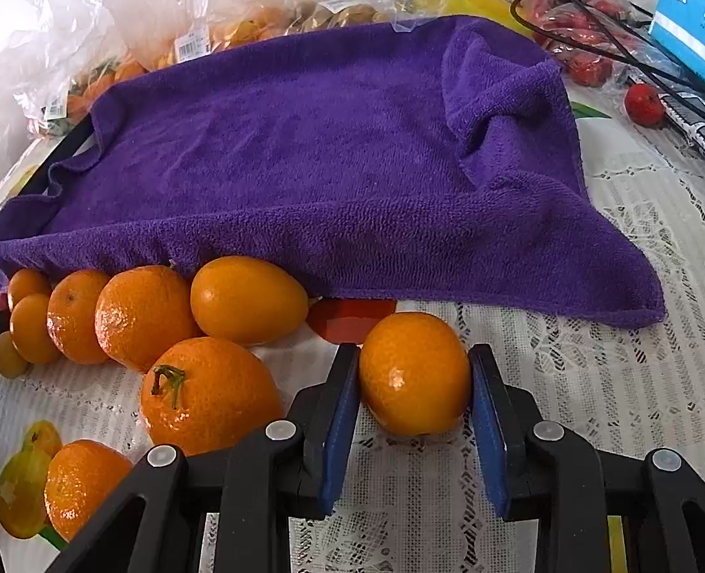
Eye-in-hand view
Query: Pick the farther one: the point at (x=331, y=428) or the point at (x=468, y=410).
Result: point at (x=468, y=410)
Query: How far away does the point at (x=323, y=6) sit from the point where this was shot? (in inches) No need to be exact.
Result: 11
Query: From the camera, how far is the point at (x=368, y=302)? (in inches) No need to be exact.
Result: 6
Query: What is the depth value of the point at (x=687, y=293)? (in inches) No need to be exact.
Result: 5
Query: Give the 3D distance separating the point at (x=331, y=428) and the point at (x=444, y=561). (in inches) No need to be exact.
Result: 2
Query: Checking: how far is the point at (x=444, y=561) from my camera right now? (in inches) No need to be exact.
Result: 4
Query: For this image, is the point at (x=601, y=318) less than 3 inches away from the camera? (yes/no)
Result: No
